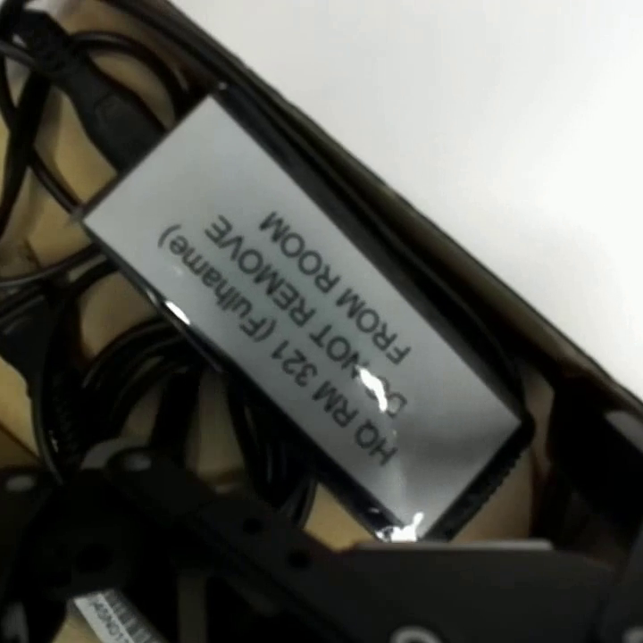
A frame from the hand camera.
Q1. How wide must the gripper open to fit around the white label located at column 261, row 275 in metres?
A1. 0.037 m

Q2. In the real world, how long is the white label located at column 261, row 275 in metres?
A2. 0.104 m

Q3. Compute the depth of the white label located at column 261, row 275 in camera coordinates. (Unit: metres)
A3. 0.146 m

